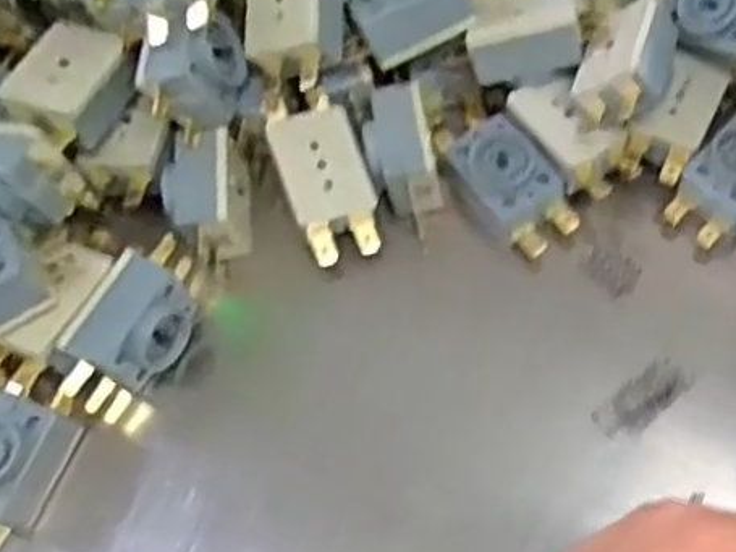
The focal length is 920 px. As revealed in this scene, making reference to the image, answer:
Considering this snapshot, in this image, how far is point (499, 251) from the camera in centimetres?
33.1

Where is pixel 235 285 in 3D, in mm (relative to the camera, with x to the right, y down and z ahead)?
(-43, 4, 345)

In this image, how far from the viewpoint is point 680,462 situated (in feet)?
0.92

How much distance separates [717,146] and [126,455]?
222 millimetres

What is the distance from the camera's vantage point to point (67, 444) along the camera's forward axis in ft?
1.04

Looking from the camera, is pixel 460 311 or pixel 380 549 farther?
pixel 460 311

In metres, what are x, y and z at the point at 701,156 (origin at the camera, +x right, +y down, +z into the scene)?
(0.115, -0.042, 0.310)

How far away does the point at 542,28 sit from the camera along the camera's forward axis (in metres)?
0.32

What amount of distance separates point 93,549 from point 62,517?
0.02 m

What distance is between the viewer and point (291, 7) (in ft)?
1.07

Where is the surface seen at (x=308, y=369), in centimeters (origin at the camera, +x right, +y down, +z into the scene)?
(-1.8, 3.3, 32.9)

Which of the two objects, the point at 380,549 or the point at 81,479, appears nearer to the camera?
the point at 380,549

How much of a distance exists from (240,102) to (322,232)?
52 millimetres

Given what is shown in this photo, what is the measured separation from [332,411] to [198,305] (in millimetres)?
63

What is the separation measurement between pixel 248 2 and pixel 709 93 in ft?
0.52

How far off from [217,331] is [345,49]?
0.351 ft

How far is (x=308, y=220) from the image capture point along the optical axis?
12.88 inches

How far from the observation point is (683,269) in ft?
1.05

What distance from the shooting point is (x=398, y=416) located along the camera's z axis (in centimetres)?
31.5

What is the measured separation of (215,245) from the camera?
1.084 ft
